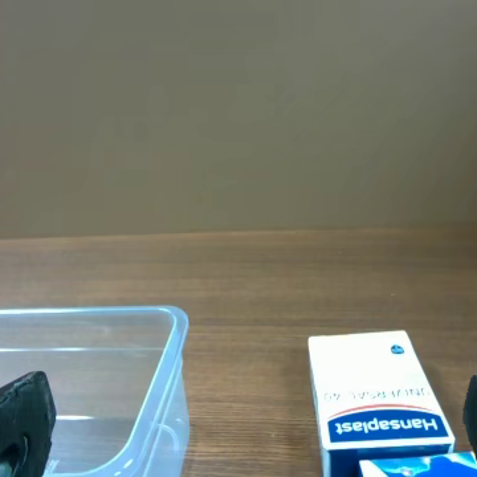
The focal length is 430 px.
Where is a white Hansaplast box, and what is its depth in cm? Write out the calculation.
Pixel: (378, 412)
Edges: (316, 408), (433, 394)
Size in pixels = sqrt((433 - 316)^2 + (408 - 394)^2) = 118 px
Physical size: about 8.0 cm
Distance = focal length * physical size / size in pixels = 430 * 8.0 / 118 = 29.2 cm
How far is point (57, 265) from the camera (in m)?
0.582
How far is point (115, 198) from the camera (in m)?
0.631
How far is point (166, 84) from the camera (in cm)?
55.4
